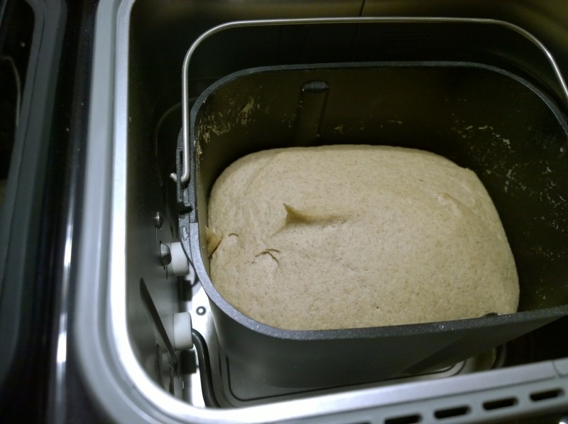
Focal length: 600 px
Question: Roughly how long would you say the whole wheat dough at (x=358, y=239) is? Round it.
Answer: It measures roughly 17cm.

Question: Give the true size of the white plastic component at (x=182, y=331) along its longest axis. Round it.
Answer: 2cm.

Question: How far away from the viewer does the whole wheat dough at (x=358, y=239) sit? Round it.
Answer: About 33cm.

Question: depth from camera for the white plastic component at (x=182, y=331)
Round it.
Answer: Looks like 34cm.

